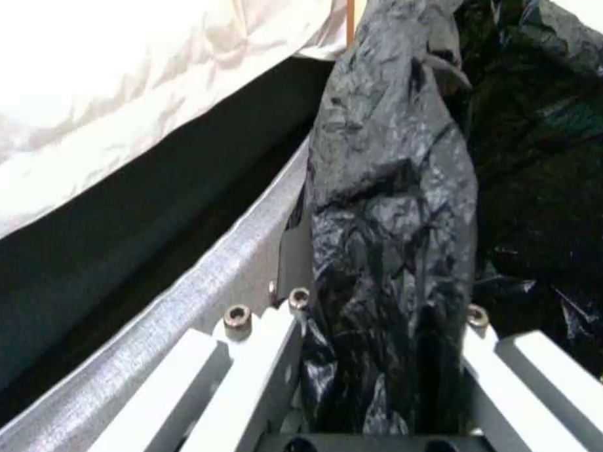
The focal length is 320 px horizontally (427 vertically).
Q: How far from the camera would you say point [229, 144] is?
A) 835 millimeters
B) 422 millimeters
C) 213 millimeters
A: B) 422 millimeters
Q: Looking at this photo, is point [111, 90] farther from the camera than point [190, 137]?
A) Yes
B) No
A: B) No
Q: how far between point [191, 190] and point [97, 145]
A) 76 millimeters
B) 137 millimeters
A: B) 137 millimeters
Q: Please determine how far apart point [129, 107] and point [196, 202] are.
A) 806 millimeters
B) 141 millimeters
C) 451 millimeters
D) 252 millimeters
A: B) 141 millimeters
